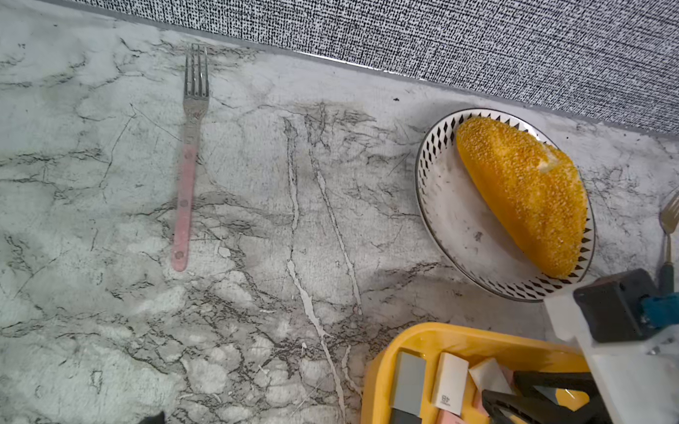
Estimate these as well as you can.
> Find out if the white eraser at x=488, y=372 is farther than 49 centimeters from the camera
no
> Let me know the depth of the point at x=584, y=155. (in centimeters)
45.1
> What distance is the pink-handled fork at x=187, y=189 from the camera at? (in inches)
11.5
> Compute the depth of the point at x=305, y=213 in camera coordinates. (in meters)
0.319
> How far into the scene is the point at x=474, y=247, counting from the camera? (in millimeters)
344
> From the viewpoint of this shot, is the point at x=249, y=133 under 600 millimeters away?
yes
